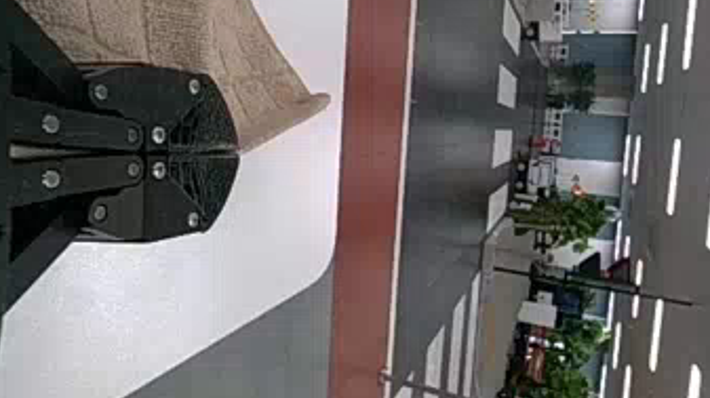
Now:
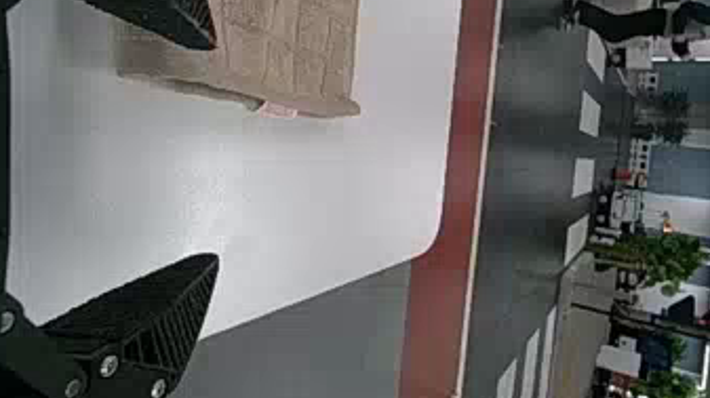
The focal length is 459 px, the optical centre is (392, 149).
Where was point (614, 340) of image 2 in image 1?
[533, 295]
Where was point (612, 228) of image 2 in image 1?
[529, 194]
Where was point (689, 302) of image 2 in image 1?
[596, 257]
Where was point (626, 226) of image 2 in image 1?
[542, 191]
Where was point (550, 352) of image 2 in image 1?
[476, 314]
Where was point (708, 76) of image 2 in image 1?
[611, 48]
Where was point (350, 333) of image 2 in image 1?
[274, 325]
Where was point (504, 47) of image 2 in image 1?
[421, 22]
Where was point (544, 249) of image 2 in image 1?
[468, 218]
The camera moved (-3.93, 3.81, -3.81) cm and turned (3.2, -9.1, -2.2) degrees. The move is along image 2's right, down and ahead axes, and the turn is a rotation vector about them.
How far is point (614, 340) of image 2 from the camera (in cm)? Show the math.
In image 1: (533, 295)
Lens distortion: small
Without the rotation = (533, 295) rotated by (-3.2, 9.1, 2.2) degrees = (615, 342)
Parallax in y = 342 − 340 = 2 px, too small to triangulate
Depth ≈ 1180.1 cm
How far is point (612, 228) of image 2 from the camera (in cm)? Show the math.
In image 1: (529, 194)
Lens distortion: small
Without the rotation = (529, 194) rotated by (-3.2, 9.1, 2.2) degrees = (612, 231)
Parallax in y = 231 − 228 = 3 px, too small to triangulate
Depth ≈ 856.0 cm
